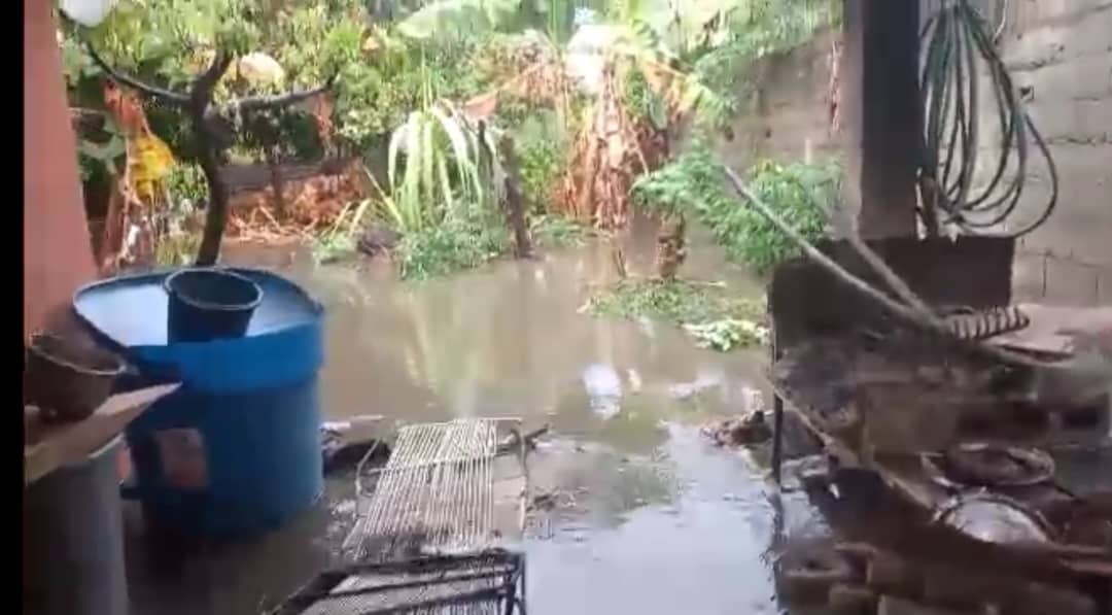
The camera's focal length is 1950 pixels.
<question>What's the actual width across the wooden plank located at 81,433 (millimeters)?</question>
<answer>About 162 millimeters, judging by the image.</answer>
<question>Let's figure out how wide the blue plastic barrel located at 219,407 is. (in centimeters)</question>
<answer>Somewhere near 68.5 centimeters.</answer>
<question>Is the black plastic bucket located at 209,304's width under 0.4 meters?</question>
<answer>yep</answer>
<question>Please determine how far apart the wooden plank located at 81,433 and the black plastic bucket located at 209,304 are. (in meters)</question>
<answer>Just about 0.530 meters.</answer>
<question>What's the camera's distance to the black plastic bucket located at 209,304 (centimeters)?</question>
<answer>492.6 centimeters, roughly.</answer>
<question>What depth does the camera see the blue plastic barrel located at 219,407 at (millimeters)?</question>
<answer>Roughly 4848 millimeters from the viewpoint.</answer>
